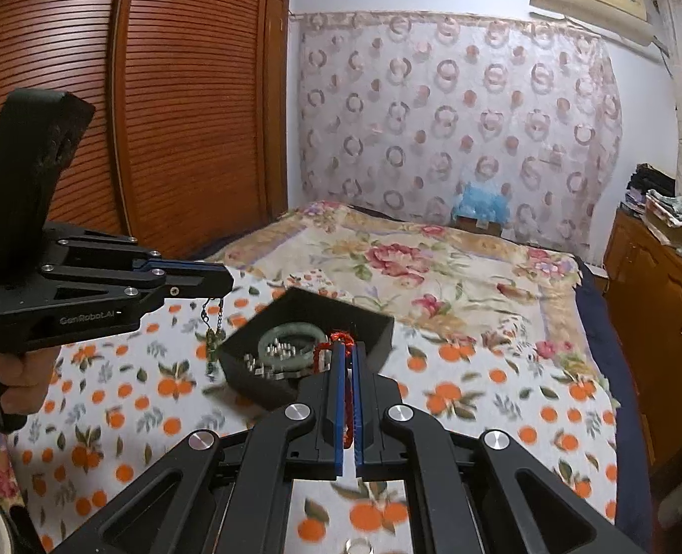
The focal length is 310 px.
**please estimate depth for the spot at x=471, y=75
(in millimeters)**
The depth is 1508 mm.

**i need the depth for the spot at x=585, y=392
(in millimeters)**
252 mm from the camera.

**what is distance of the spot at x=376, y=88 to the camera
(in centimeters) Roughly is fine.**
About 181 cm.

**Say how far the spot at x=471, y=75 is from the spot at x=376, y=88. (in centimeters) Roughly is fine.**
Roughly 66 cm in a straight line.

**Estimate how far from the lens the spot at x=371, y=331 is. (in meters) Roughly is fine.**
Looks like 0.32 m.

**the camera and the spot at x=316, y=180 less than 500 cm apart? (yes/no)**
Yes

